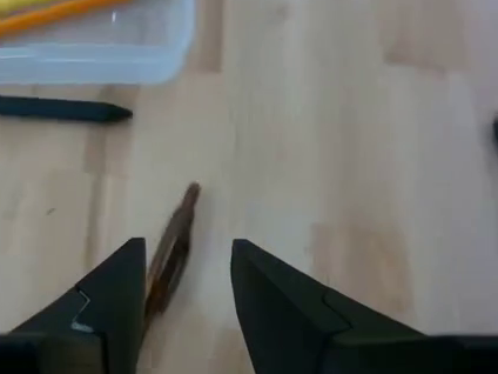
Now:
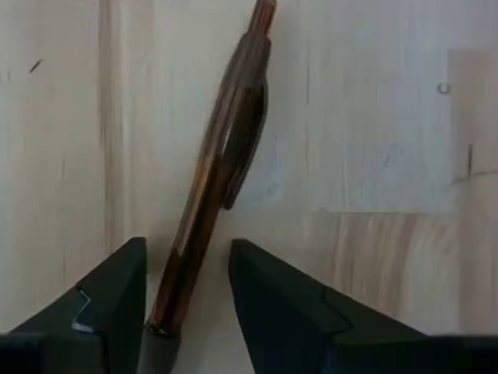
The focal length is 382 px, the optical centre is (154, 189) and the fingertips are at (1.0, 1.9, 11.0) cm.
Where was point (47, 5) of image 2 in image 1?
[63, 175]
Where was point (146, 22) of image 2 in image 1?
[120, 191]
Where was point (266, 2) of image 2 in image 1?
[194, 188]
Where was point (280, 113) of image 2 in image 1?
[201, 255]
